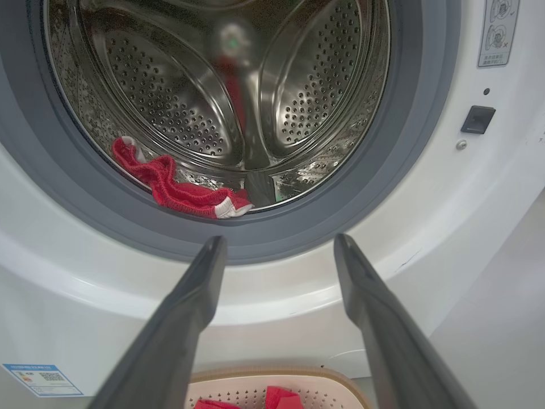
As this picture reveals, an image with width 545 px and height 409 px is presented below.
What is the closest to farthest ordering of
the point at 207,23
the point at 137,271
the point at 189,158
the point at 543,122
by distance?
the point at 543,122 < the point at 137,271 < the point at 207,23 < the point at 189,158

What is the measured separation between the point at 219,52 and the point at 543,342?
875 mm

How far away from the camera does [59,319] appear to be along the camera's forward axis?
0.299 metres

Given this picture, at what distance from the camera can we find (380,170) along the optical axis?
237mm

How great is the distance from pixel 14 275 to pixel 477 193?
0.429 meters

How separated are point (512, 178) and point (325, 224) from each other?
0.168 m

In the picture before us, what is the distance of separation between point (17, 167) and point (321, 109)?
1.600 ft

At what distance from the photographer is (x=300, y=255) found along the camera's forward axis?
29.9 centimetres

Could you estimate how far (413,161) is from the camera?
23.3 cm

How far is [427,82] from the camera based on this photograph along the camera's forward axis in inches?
7.50

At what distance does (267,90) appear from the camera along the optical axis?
0.519 meters

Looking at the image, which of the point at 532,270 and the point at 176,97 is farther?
the point at 532,270

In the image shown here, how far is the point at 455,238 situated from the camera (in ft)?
0.890

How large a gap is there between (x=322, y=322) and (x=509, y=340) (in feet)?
1.665

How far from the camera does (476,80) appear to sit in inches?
7.64

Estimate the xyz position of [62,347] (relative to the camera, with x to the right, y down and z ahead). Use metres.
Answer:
(-0.258, 0.176, 0.338)

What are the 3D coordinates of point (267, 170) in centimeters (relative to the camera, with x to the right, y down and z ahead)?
(-1.1, -7.3, 59.5)

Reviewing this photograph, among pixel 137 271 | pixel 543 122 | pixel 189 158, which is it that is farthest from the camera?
pixel 189 158

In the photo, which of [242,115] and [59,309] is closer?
[59,309]

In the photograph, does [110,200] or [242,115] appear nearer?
[110,200]

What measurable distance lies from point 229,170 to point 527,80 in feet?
1.587

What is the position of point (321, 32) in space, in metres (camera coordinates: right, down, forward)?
(0.084, -0.298, 0.468)

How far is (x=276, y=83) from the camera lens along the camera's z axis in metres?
0.514
